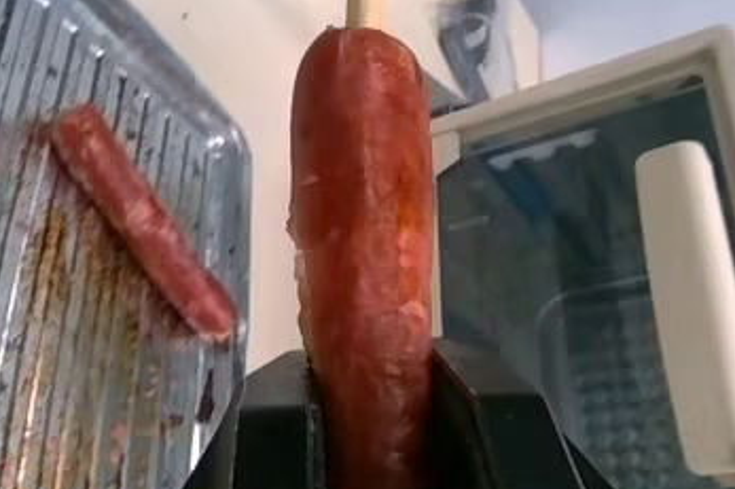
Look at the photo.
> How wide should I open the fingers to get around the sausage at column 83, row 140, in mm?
The sausage at column 83, row 140: about 17 millimetres.
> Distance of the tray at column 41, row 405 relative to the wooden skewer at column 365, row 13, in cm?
roughly 16.3 centimetres
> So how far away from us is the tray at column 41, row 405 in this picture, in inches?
That's 9.0 inches.
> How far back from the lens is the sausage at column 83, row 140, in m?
Roughly 0.240 metres from the viewpoint.
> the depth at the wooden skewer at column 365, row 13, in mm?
Its depth is about 104 millimetres.
